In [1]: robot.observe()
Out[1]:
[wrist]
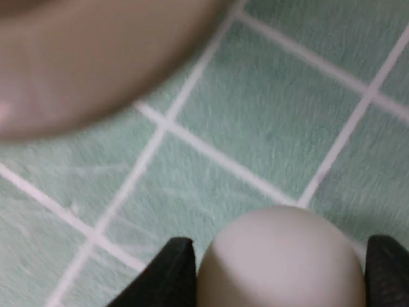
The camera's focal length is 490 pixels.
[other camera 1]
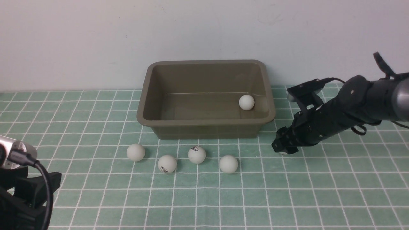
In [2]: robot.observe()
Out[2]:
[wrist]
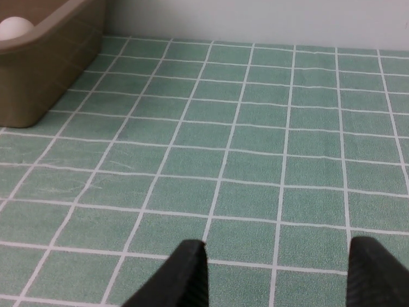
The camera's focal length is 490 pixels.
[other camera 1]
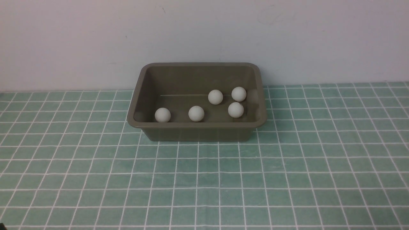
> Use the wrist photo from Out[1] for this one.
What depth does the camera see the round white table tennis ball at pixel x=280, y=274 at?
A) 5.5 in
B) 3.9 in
B) 3.9 in
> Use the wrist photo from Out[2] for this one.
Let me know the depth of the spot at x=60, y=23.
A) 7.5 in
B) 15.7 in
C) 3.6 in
B) 15.7 in
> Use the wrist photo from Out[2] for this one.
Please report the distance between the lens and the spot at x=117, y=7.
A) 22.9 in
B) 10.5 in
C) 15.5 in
A) 22.9 in
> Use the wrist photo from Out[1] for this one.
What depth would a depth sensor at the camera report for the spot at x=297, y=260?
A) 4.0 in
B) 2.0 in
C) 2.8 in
A) 4.0 in
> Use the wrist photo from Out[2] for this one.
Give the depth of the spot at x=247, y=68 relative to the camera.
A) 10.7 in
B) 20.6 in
B) 20.6 in
